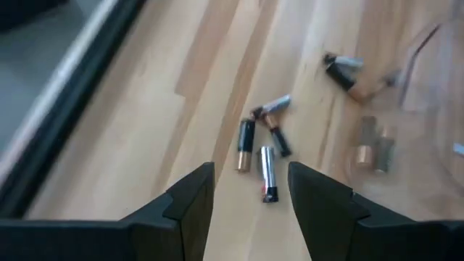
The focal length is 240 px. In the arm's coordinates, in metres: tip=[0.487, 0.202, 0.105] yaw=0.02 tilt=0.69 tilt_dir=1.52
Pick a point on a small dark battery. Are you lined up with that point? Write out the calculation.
Small dark battery: at (247, 124)
Going straight down, the gripper lands at: (238, 194)
Offset right in the image ~ 0.009 m
Offset up in the image ~ 0.065 m
Image right, in the arm's axes = (cos(yaw), sin(yaw)) = (cos(0.02), sin(0.02)) = (1.000, 0.020)
Image up, in the arm's axes = (-sin(yaw), cos(yaw)) = (-0.020, 1.000)
Move = offset right * image right + offset up * image up = 0.009 * (1.000, 0.020) + 0.065 * (-0.020, 1.000) = (0.008, 0.065) m
Target = tip + move = (0.487, 0.202) + (0.008, 0.065) = (0.495, 0.267) m
Length of the move = sqrt(0.008**2 + 0.065**2) = 0.065 m
Lined up (within 0.02 m)? 0.065 >= 0.02, so no
